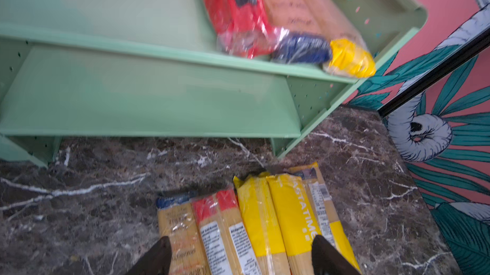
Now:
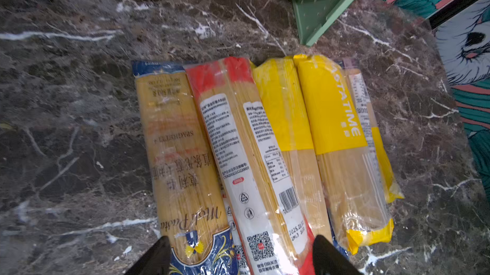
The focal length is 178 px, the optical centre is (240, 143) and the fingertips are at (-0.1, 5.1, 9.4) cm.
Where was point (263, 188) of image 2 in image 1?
out of view
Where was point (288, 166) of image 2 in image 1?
[265, 270]
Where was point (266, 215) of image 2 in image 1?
out of view
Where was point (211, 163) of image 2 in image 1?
[207, 274]
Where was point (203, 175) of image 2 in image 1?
out of view
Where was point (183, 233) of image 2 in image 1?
out of view
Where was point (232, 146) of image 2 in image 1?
[221, 263]
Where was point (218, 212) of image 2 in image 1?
out of view
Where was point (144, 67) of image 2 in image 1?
[164, 202]
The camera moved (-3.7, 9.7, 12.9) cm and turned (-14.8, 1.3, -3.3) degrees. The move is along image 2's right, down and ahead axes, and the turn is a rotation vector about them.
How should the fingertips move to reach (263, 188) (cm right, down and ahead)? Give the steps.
In image 1: out of view, so can't triangulate
Depth by eye ~ 18.9 cm
Right of the camera ~ 2.4 cm
Down from the camera ~ 4.4 cm
From the fingertips = (right, down, depth) - fingertips = (2.4, 4.4, 18.9) - (-0.1, 5.1, 9.4) = (2.5, -0.7, 9.5) cm
Between the fingers? no
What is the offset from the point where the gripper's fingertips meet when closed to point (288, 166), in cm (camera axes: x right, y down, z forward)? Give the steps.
In image 1: (265, 270)
Lens distortion: small, but non-square pixels can throw off triangulation
Depth by eye ~ 24.0 cm
Right of the camera ~ 6.5 cm
Down from the camera ~ 2.8 cm
From the fingertips = (right, down, depth) - fingertips = (6.5, 2.8, 24.0) - (-0.1, 5.1, 9.4) = (6.6, -2.3, 14.6) cm
Between the fingers? no
